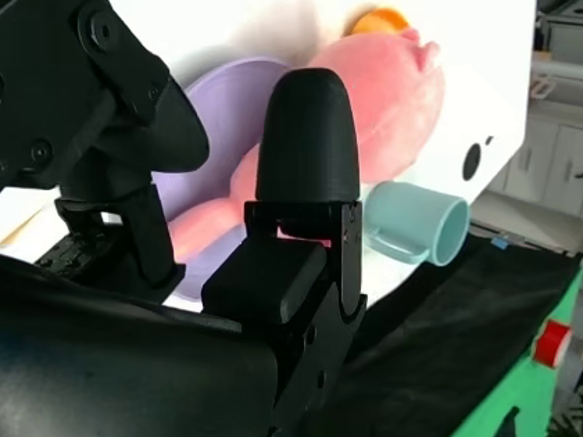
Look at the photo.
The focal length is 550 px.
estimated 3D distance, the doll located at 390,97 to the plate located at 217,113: 123 millimeters.
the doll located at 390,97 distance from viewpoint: 353 millimeters.
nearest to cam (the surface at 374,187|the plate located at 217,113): The plate located at 217,113.
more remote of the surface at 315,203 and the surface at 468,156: The surface at 468,156.
